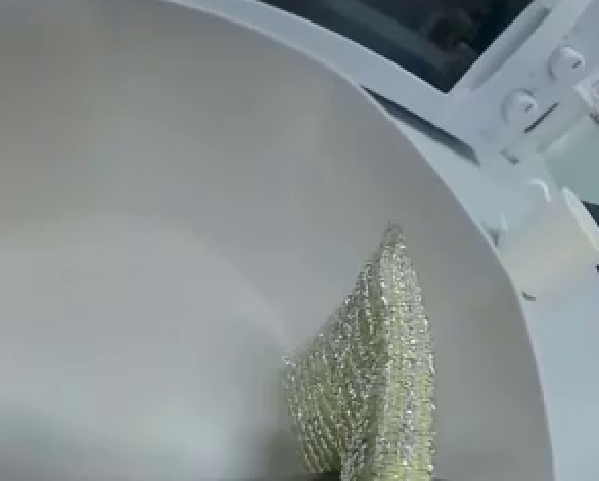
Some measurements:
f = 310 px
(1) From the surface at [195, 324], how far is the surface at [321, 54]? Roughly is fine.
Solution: I'd say 29cm.
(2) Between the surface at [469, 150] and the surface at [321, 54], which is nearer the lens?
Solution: Pretty sure it's the surface at [321, 54].
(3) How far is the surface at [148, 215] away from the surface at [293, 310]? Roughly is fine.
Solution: About 9cm, straight-line.
